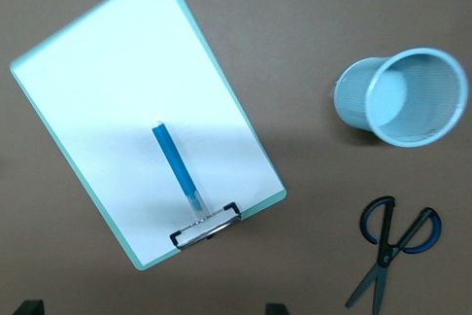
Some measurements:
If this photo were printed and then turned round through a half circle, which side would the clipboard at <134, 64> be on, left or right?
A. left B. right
B.
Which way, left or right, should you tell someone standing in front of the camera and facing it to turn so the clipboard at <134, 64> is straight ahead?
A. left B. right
B.
